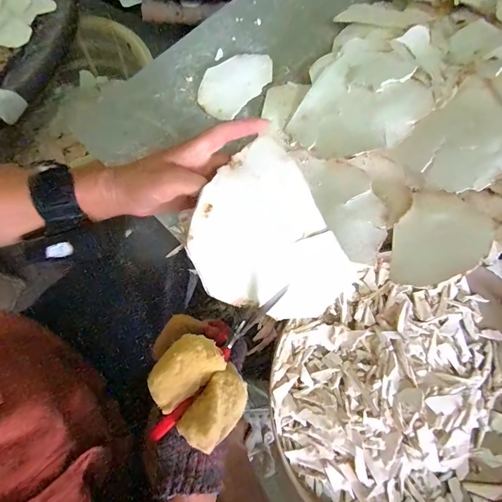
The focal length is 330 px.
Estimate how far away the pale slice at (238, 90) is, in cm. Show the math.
Opposite edges: (205, 112), (267, 55)
Real size ~ 12.0 cm
Size in the image = sqrt((267 - 205)**2 + (112 - 55)**2) = 84 px
Depth = focal length * real size / size in the image = 330 * 12.0 / 84 = 47.1 cm
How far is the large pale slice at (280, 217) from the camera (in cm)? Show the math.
Opposite edges: (234, 155), (320, 315)
Real size ~ 17.4 cm
Size in the image = sqrt((320 - 234)**2 + (315 - 155)**2) = 182 px
Depth = focal length * real size / size in the image = 330 * 17.4 / 182 = 31.5 cm
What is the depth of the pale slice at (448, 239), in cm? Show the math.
Opposite edges: (392, 239), (494, 239)
Real size ~ 10.9 cm
Size in the image = 494 - 392 = 102 px
Depth = focal length * real size / size in the image = 330 * 10.9 / 102 = 35.3 cm
